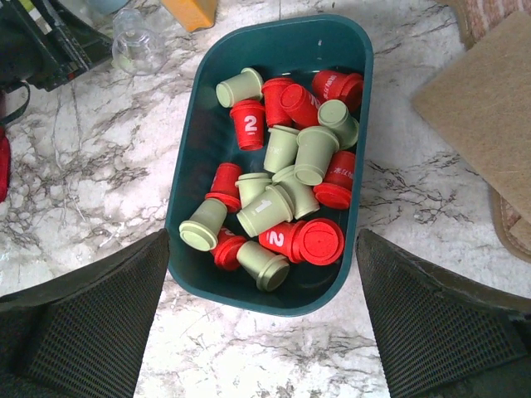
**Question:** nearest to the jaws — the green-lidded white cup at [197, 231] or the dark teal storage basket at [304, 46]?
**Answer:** The green-lidded white cup.

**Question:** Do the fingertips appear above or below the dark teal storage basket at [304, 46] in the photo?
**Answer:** Below.

